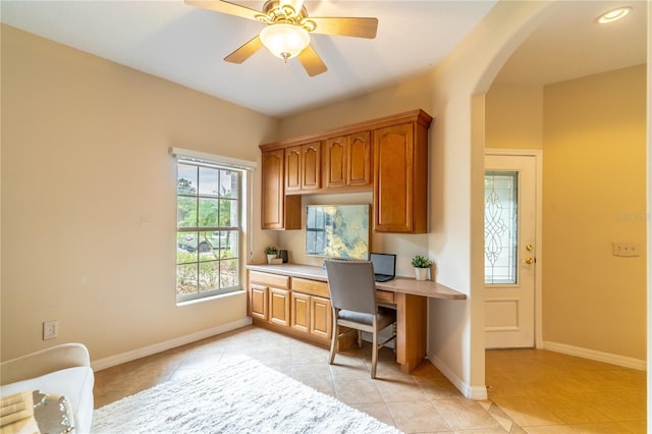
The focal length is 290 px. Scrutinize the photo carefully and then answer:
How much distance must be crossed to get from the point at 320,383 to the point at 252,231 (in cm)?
206

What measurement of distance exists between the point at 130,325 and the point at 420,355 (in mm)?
2756

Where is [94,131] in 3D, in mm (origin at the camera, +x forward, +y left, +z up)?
(2496, 2022, 742)

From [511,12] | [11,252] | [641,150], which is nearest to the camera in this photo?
[511,12]

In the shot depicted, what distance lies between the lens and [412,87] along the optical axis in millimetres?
2936

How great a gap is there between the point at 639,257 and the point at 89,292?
16.1ft

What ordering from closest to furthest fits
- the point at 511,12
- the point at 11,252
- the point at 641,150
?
the point at 511,12 → the point at 11,252 → the point at 641,150

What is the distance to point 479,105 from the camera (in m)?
2.19

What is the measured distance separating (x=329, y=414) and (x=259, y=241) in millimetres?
2346

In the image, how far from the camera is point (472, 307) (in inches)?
85.4

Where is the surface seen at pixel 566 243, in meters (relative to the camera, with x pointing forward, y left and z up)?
(2.89, -2.44, -0.27)

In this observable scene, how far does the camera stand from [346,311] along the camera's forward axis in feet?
8.86

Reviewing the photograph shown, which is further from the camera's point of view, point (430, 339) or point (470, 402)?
point (430, 339)

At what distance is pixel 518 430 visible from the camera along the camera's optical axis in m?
1.80

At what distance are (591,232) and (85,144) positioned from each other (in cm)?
472

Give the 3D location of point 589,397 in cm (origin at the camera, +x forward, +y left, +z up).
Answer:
(213, -196, -134)

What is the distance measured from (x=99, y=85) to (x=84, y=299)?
187cm

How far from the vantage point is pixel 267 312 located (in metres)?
3.42

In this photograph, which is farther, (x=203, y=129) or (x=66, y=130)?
(x=203, y=129)

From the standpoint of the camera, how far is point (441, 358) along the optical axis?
8.46 ft

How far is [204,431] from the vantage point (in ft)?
5.76

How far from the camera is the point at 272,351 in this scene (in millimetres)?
2889
